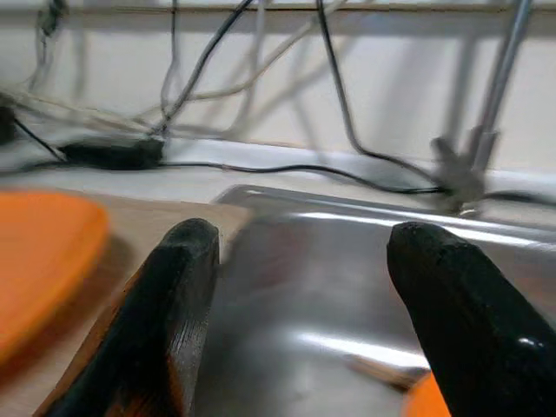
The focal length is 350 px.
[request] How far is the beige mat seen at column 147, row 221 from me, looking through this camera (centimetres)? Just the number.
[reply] 31.2
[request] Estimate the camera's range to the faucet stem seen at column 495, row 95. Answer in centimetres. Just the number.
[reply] 33.2
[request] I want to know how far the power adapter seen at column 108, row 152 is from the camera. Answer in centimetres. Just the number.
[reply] 47.2
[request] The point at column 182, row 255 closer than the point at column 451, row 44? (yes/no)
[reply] Yes.
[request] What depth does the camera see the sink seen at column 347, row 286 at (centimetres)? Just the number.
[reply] 39.5
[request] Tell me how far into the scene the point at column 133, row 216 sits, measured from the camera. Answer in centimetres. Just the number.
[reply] 32.1
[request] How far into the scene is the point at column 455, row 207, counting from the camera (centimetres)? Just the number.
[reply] 37.3
